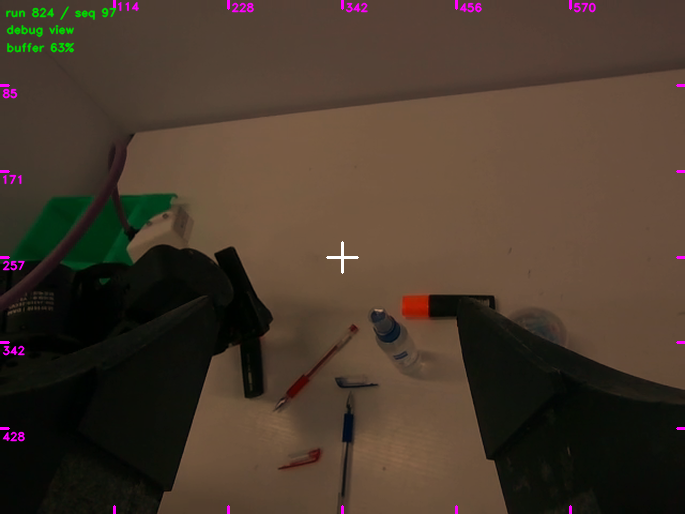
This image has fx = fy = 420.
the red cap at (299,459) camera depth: 45.3 cm
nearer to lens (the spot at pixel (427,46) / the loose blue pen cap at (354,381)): the loose blue pen cap at (354,381)
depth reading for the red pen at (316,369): 50.2 cm
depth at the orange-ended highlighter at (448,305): 47.9 cm
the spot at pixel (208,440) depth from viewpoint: 49.9 cm
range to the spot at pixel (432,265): 52.8 cm
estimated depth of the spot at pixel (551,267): 47.8 cm
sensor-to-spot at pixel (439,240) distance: 54.4 cm
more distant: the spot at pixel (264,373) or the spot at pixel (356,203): the spot at pixel (356,203)
